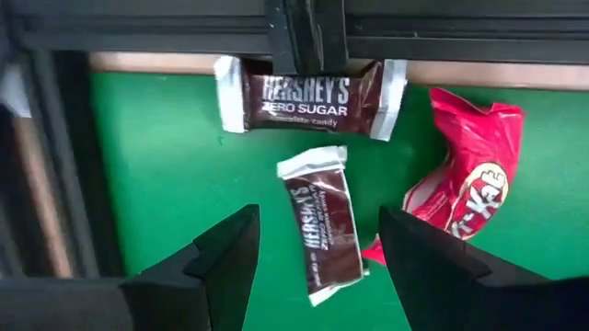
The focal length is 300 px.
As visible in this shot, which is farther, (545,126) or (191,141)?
(191,141)

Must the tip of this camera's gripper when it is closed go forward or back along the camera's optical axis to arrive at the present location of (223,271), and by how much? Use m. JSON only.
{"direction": "back", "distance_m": 0.043}

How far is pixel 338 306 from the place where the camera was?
0.16 metres

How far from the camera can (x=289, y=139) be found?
13.2cm

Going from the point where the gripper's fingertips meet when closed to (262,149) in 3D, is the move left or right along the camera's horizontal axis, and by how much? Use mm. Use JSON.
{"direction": "left", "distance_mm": 26}

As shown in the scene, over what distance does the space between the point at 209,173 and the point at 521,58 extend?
13.3 centimetres

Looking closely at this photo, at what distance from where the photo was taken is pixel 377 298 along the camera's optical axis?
0.493 feet

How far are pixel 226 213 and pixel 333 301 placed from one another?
72mm

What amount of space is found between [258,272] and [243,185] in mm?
51

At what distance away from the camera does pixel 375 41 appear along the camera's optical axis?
0.10 metres

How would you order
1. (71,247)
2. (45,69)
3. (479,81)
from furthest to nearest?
(71,247) → (45,69) → (479,81)

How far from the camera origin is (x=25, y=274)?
0.18 metres

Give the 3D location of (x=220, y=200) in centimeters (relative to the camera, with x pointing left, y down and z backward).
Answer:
(3.8, 1.7, -15.1)

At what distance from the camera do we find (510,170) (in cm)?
10.1

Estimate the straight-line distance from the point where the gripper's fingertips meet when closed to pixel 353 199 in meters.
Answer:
0.03

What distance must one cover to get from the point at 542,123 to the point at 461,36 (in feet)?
0.15

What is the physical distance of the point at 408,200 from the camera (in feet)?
0.39

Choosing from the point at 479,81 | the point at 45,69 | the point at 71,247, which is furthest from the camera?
the point at 71,247

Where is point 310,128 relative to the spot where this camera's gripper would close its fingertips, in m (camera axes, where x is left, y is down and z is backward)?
(0.004, -0.035, -0.009)

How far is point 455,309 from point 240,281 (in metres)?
0.05

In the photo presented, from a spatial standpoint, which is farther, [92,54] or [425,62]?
[92,54]

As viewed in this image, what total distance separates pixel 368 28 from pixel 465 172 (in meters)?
0.06

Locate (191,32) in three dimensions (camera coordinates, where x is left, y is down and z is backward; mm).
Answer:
(40, -52, -113)

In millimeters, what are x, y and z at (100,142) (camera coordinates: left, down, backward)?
(101, -14, -153)

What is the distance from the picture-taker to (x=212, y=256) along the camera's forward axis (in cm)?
6.6

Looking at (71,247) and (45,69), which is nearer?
(45,69)

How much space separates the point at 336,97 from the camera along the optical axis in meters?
0.11
